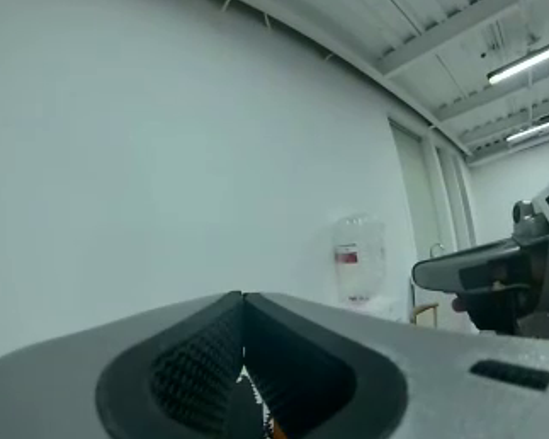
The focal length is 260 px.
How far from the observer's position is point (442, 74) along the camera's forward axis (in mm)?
2444

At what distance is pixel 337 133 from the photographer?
1.755 meters

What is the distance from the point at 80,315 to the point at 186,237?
0.460m

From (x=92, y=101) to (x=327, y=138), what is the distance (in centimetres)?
138.8

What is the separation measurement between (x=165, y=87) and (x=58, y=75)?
451mm

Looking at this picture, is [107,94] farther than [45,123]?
Yes

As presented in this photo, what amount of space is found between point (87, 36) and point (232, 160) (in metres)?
0.860

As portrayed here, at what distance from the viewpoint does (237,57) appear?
4.093ft

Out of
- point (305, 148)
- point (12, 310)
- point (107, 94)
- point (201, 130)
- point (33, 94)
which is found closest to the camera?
point (12, 310)

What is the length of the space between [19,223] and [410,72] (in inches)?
132.26

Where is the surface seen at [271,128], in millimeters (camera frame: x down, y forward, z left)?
(-488, 1327, 11)

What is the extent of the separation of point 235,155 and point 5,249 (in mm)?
968

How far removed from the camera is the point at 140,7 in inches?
34.68

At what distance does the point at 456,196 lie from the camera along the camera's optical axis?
3.944 meters

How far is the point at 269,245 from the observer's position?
1.211m

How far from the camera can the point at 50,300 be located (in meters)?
0.621

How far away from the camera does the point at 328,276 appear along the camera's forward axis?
4.774ft

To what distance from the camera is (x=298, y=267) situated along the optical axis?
1.312m

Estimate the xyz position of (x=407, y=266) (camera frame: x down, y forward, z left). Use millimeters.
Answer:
(417, 2124, -1115)

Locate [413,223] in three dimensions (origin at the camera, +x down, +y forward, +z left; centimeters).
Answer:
(8.7, 279.1, -155.9)

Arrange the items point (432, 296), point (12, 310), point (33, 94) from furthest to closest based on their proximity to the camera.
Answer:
point (432, 296) > point (33, 94) > point (12, 310)

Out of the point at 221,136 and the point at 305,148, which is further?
the point at 305,148

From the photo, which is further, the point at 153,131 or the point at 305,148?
the point at 305,148
